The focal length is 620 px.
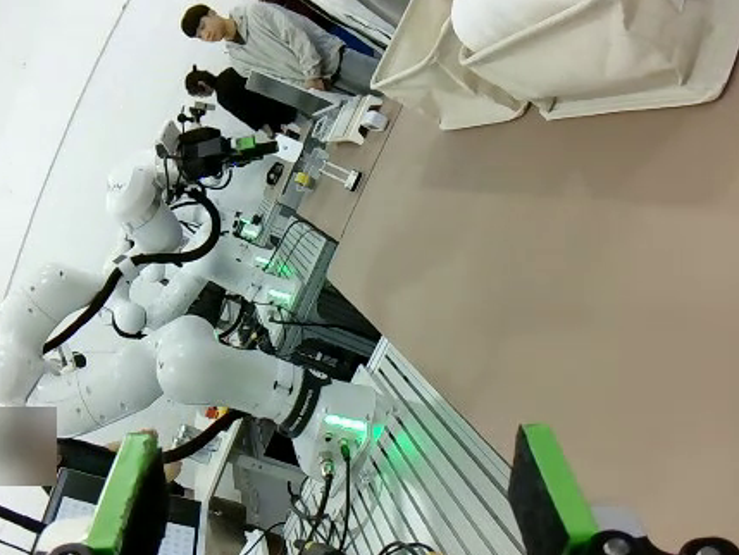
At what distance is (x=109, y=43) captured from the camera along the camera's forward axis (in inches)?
158.41

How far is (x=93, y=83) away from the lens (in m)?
4.042

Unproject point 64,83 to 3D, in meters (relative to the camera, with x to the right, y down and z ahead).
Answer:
(-2.153, -1.391, 3.932)

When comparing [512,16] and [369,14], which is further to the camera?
[369,14]

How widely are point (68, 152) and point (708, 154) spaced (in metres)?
4.447

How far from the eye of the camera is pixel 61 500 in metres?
1.171

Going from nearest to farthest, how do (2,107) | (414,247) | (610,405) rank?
(610,405) → (414,247) → (2,107)

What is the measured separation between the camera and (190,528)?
4.204 ft

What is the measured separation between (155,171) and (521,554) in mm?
896

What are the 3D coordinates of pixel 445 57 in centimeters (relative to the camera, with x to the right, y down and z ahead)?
(8.7, -24.8, 67.3)

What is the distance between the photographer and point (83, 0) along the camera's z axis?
386.3 cm

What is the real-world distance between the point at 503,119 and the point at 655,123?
0.305 meters

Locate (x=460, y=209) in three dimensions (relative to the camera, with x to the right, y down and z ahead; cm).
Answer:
(11.6, -8.6, 78.3)

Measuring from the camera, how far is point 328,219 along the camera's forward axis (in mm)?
2322

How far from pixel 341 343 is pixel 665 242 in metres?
1.783

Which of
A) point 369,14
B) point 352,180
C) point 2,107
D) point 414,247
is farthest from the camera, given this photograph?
point 2,107

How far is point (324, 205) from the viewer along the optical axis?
2458mm

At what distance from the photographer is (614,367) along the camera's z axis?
0.419 meters

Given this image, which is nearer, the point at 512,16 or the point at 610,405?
the point at 610,405

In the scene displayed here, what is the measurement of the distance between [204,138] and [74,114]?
3534 mm

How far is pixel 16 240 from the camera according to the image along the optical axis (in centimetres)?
399.8

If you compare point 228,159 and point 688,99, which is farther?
point 228,159

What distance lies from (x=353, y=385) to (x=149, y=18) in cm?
395.6
